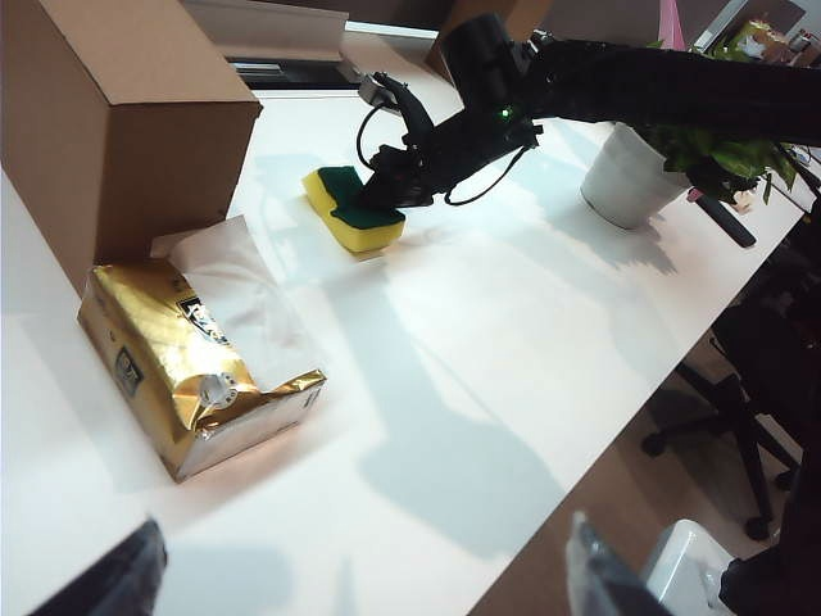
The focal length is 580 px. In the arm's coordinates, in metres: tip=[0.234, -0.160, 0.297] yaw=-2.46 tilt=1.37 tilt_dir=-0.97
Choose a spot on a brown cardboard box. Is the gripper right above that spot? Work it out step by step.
Brown cardboard box: at (130, 116)
Going straight down, the gripper lands: below the picture
Error right in the picture ≈ -0.122 m
Error up in the picture ≈ 0.251 m
Picture right, in the arm's axes = (cos(yaw), sin(yaw)) = (cos(-2.46), sin(-2.46)) = (-0.777, -0.630)
Picture up, in the arm's axes = (-sin(yaw), cos(yaw)) = (0.630, -0.777)
Move = error right × picture right + error up × picture up = -0.122 × (-0.777, -0.630) + 0.251 × (0.630, -0.777) = (0.253, -0.118) m
New position = tip + move = (0.234, -0.160) + (0.253, -0.118) = (0.487, -0.278) m
Length of the move = √(0.253² + (-0.118)²) = 0.279 m
Lined up (within 0.02 m)? 0.279 ≥ 0.02, so no
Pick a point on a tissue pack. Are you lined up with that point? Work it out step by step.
Tissue pack: at (193, 394)
Going straight down, the gripper lands: below the picture
Error right in the picture ≈ -0.048 m
Error up in the picture ≈ 0.177 m
Picture right, in the arm's axes = (cos(yaw), sin(yaw)) = (cos(-2.46), sin(-2.46)) = (-0.777, -0.630)
Picture up, in the arm's axes = (-sin(yaw), cos(yaw)) = (0.630, -0.777)
Move = error right × picture right + error up × picture up = -0.048 × (-0.777, -0.630) + 0.177 × (0.630, -0.777) = (0.149, -0.107) m
New position = tip + move = (0.234, -0.160) + (0.149, -0.107) = (0.383, -0.267) m
Length of the move = √(0.149² + (-0.107)²) = 0.183 m
Lined up (within 0.02 m)? 0.183 ≥ 0.02, so no
